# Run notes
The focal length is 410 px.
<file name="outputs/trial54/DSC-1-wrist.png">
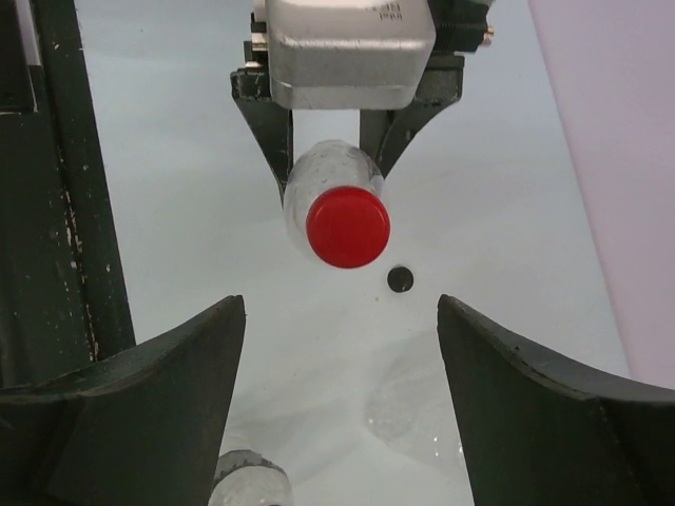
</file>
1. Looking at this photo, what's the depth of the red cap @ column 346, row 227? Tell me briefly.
14.8 cm or so.
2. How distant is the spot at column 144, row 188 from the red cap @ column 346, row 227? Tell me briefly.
Around 29.5 cm.
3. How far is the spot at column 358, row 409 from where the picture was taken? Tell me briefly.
Somewhere near 43.6 cm.
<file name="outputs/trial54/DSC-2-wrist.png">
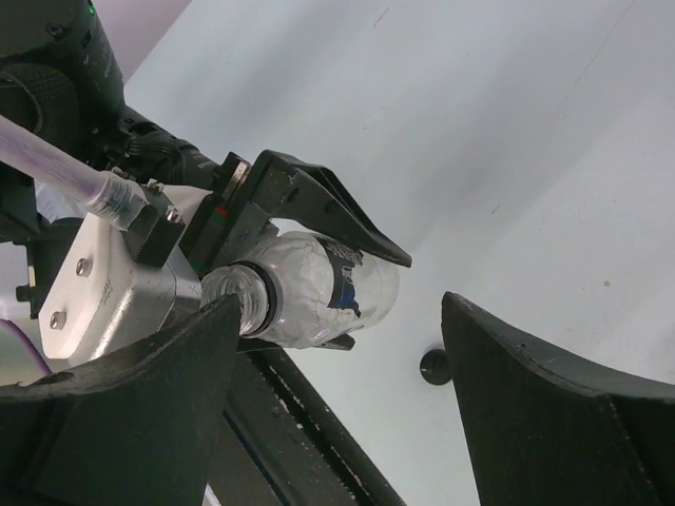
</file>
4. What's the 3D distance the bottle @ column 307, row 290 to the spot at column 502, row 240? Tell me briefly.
About 23.2 cm, straight-line.
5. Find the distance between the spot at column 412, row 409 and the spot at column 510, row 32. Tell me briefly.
Estimated: 35.9 cm.
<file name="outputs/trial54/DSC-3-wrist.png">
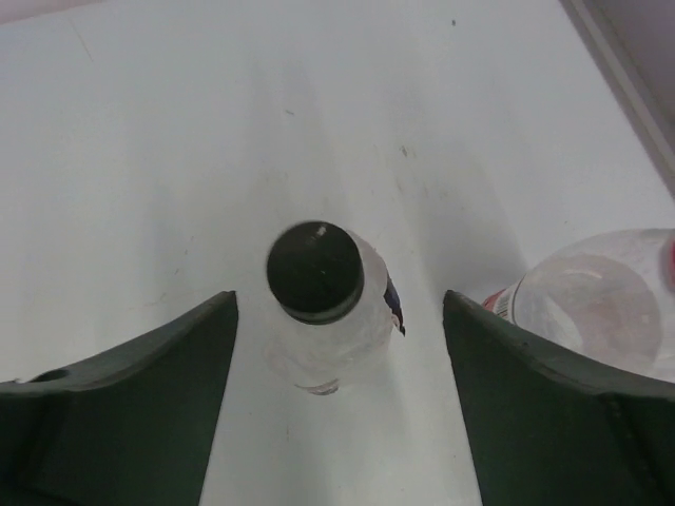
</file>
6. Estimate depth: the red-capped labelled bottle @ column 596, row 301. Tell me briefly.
That's 15.2 cm.
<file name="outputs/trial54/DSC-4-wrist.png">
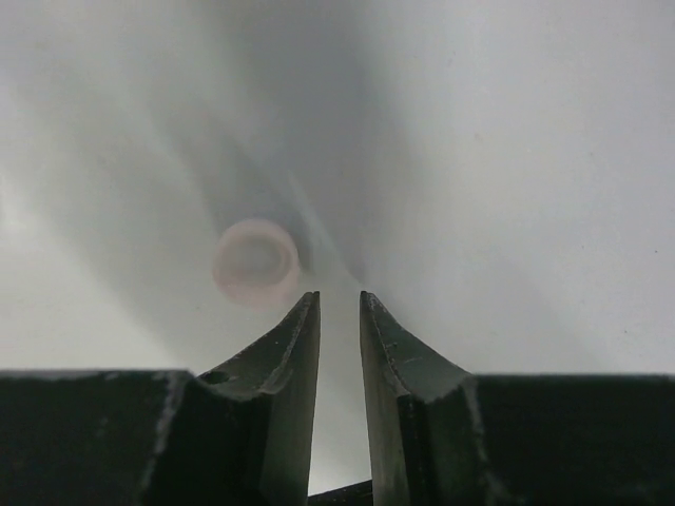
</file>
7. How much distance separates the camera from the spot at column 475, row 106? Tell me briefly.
The spot at column 475, row 106 sits about 12.5 cm away.
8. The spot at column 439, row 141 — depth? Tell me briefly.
About 13.1 cm from the camera.
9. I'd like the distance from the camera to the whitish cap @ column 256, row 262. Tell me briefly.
16.1 cm from the camera.
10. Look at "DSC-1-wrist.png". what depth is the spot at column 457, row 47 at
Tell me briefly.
11.2 cm, roughly.
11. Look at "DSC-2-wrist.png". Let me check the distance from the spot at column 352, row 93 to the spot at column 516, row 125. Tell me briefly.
Looks like 16.7 cm.
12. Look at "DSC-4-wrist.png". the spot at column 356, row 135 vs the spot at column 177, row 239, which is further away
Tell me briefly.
the spot at column 177, row 239
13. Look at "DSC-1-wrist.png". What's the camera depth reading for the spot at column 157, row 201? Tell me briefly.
37.7 cm, roughly.
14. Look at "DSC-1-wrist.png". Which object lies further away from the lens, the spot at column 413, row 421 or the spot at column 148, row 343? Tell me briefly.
The more distant is the spot at column 413, row 421.
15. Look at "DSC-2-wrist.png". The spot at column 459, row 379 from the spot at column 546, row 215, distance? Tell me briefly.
Around 26.9 cm.
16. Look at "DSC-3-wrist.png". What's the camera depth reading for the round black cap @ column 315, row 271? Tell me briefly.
It's 12.8 cm away.
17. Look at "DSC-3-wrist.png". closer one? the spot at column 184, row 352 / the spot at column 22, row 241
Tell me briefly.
The spot at column 184, row 352, it seems.
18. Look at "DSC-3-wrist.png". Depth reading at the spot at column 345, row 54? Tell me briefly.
35.8 cm, roughly.
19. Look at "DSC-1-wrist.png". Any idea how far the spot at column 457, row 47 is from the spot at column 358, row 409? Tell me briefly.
Approximately 39.1 cm.
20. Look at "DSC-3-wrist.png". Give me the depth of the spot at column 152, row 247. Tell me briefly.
Close to 30.5 cm.
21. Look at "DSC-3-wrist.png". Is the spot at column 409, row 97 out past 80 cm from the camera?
Nope.
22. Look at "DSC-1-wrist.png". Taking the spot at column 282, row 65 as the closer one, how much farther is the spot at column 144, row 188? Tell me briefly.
The spot at column 144, row 188 is 27.3 cm farther back.
